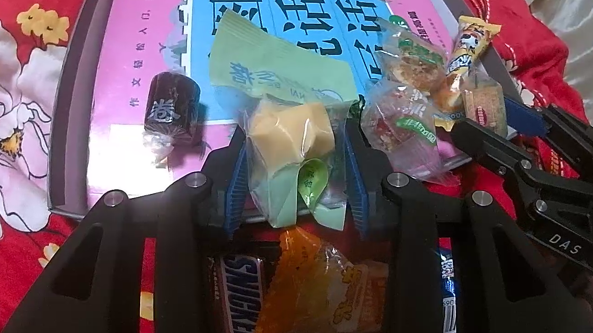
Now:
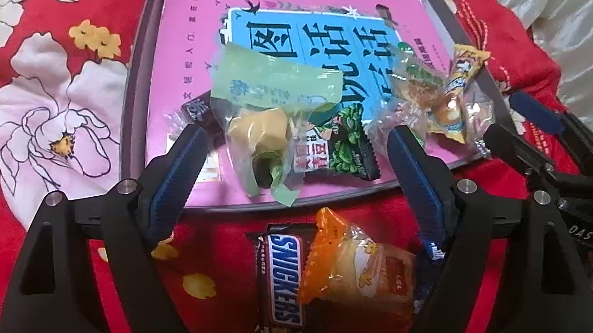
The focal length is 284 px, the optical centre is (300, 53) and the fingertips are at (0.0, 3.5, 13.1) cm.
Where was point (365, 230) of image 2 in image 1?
[343, 252]
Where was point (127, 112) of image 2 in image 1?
[61, 102]
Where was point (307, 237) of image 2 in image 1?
[272, 258]
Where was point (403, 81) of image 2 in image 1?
[395, 59]
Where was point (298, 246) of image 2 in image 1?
[258, 270]
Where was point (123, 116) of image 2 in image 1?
[53, 107]
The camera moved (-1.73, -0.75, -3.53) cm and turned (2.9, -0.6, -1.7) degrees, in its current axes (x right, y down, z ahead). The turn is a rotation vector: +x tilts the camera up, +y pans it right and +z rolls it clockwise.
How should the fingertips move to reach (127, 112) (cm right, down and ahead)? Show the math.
Match in image 1: (61, 102)
Lens distortion: too large to triangulate
Estimated depth: about 13.2 cm
Right of the camera: about -9.4 cm
Down from the camera: about 3.2 cm
Offset = (right, down, depth) - fingertips = (-9.4, 3.2, 13.2) - (0.0, 3.5, 13.1) = (-9.4, -0.3, 0.1) cm
Would the fingertips close on that exact spot? no
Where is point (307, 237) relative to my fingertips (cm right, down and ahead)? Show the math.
Match in image 1: (272, 258)
Lens distortion: too large to triangulate
Estimated depth: about 12.3 cm
Right of the camera: about 0.4 cm
Down from the camera: about 9.5 cm
Offset = (right, down, depth) - fingertips = (0.4, 9.5, 12.3) - (0.0, 3.5, 13.1) = (0.4, 6.0, -0.8) cm
Would the fingertips close on that exact spot? no
